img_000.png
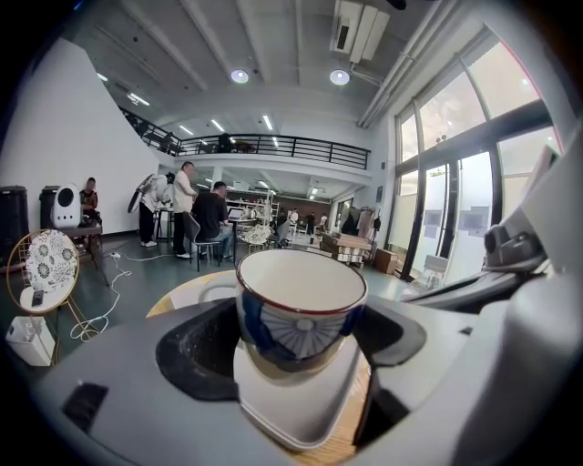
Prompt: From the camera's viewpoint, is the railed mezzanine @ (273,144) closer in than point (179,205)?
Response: no

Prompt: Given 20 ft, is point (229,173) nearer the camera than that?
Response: yes

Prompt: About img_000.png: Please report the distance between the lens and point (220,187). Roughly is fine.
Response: approx. 6 ft

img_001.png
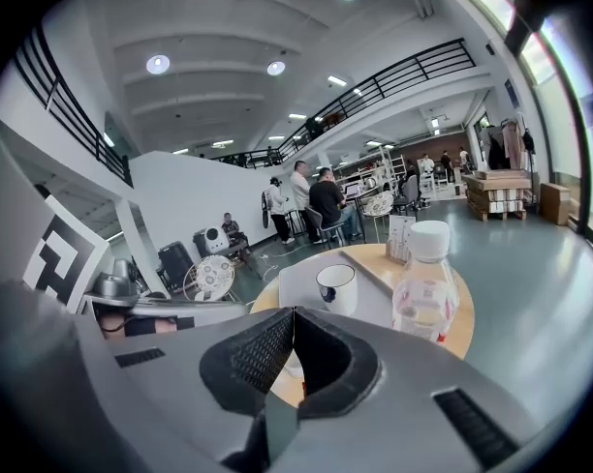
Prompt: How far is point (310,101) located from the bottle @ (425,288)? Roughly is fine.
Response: approx. 24 ft

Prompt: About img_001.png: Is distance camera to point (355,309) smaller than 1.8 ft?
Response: yes

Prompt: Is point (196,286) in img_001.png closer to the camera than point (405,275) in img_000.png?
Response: yes

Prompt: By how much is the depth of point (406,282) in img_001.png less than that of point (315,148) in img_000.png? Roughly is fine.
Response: 13 ft

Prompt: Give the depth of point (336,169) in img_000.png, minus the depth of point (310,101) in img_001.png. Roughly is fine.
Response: -3 ft

